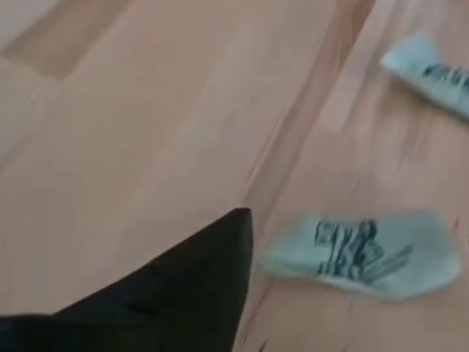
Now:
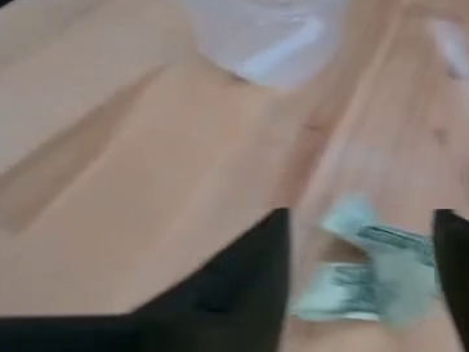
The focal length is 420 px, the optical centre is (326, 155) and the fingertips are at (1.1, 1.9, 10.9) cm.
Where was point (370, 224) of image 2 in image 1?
[434, 64]
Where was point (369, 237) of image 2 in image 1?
[433, 77]
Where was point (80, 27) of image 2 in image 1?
out of view
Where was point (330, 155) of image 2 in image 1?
out of view
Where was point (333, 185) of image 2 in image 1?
[390, 25]
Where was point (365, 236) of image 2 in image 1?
[429, 75]
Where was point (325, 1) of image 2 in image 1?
out of view
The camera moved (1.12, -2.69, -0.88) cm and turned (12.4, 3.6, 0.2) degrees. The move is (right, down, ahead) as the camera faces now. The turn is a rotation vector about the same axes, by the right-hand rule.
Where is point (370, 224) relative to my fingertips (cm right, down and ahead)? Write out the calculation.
Match in image 1: (434, 64)
Lens distortion: small
Without the rotation = (434, 64) rotated by (-12.4, -3.6, -0.2) degrees = (404, 157)
Shift in y = 157 - 224 = -67 px
Pixels from centre = 157 - 155 = 2 px
Depth = (focal length · move down - pixels from centre · move ahead) / shift = (420 · (-2.69) - 2 · (-0.88)) / (-67) = (-1129.8 - (-1.76)) / (-67) = -1128.04 / (-67) = 16.8 cm
Right of the camera = (x - centre x) · depth / focal length = (370 - 326) · 16.8 / 420 = 1.8 cm
Down from the camera = (y - centre y) · depth / focal length = (224 - 155) · 16.8 / 420 = 2.8 cm
Offset = (right, down, depth) - fingertips = (1.8, 2.8, 16.8) - (1.1, 1.9, 10.9) = (0.7, 0.9, 5.9) cm
Between the fingers? no
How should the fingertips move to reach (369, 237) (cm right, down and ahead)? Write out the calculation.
Match in image 1: (433, 77)
Lens distortion: small
Without the rotation = (433, 77) rotated by (-12.4, -3.6, -0.2) degrees = (404, 169)
Shift in y = 169 - 237 = -68 px
Pixels from centre = 169 - 155 = 14 px
Depth = (focal length · move down - pixels from centre · move ahead) / shift = (420 · (-2.69) - 14 · (-0.88)) / (-68) = (-1129.8 - (-12.32)) / (-68) = -1117.48 / (-68) = 16.4 cm
Right of the camera = (x - centre x) · depth / focal length = (369 - 326) · 16.4 / 420 = 1.7 cm
Down from the camera = (y - centre y) · depth / focal length = (237 - 155) · 16.4 / 420 = 3.2 cm
Offset = (right, down, depth) - fingertips = (1.7, 3.2, 16.4) - (1.1, 1.9, 10.9) = (0.6, 1.3, 5.5) cm
Between the fingers? no
